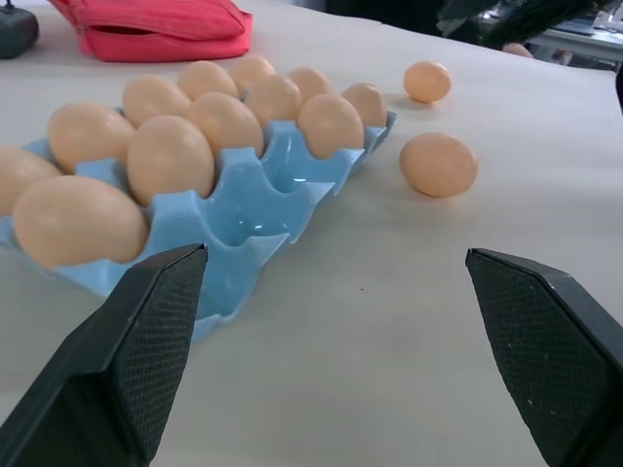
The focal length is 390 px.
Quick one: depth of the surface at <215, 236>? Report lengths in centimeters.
15.9
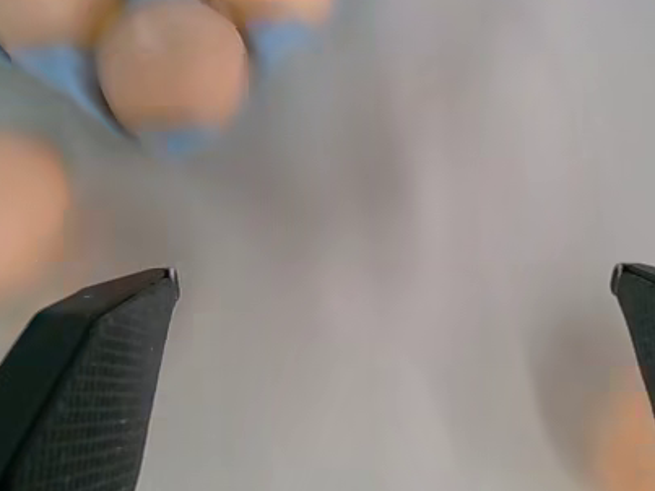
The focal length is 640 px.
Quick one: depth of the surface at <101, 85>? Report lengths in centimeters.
17.8
